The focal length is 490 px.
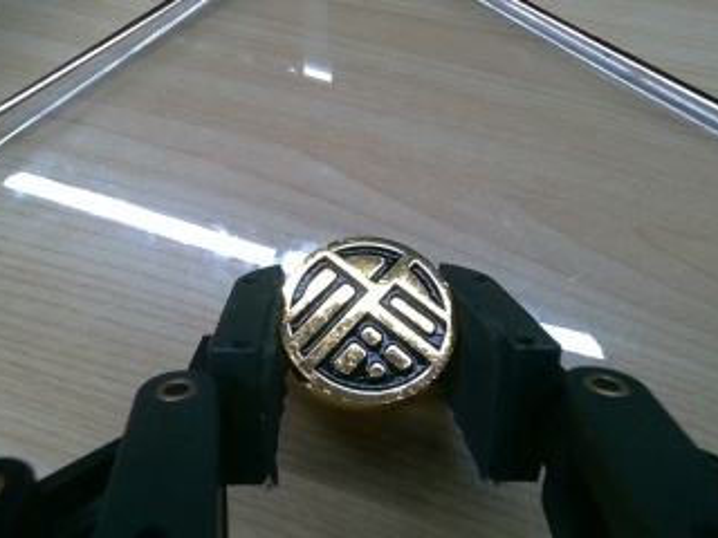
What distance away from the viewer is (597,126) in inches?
6.01

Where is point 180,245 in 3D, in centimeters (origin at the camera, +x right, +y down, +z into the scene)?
(-4.8, -0.6, 12.7)

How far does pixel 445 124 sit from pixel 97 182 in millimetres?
104

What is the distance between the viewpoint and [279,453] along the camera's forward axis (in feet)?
0.35

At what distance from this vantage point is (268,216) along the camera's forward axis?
13.3 centimetres

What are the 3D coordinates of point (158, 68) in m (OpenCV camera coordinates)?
(-0.066, -0.066, 0.155)

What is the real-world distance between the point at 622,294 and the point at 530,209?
0.03 metres

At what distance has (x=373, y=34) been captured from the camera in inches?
6.56

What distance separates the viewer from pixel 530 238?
0.13 metres

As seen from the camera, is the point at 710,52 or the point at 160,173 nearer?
the point at 160,173

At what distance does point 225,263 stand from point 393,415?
5.7cm

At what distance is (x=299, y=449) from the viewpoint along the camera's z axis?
0.11 m

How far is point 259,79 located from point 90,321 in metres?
0.09

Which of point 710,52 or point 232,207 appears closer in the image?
point 232,207

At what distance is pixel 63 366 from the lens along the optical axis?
0.11 meters

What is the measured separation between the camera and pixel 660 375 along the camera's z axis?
119 mm

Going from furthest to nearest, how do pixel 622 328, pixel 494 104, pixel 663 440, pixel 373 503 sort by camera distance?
1. pixel 494 104
2. pixel 622 328
3. pixel 373 503
4. pixel 663 440
